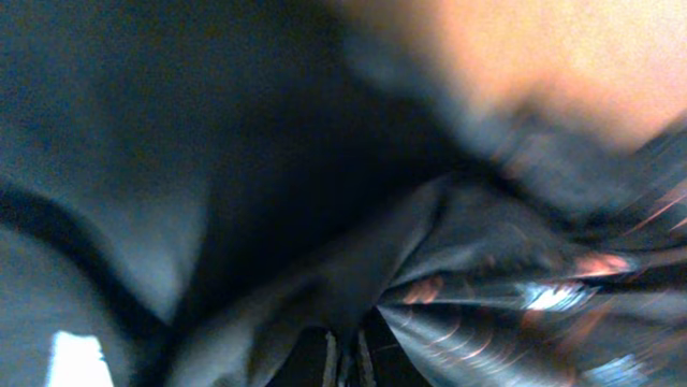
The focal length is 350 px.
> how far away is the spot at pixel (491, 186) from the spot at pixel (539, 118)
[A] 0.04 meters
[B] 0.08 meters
A
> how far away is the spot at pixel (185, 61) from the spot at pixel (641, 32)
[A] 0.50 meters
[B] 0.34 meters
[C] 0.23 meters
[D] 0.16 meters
C
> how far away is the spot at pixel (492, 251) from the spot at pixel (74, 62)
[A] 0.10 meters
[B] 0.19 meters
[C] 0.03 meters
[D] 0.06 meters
B
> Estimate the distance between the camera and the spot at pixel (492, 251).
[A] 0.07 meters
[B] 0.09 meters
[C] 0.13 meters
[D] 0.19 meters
D
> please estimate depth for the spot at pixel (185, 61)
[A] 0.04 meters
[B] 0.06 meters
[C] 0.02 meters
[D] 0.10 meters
D
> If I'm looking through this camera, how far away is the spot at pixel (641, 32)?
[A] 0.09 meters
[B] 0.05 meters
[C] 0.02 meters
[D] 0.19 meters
D
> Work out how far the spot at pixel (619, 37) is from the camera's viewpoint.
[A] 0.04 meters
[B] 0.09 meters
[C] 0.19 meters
C
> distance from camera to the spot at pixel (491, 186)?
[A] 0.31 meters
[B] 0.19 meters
B
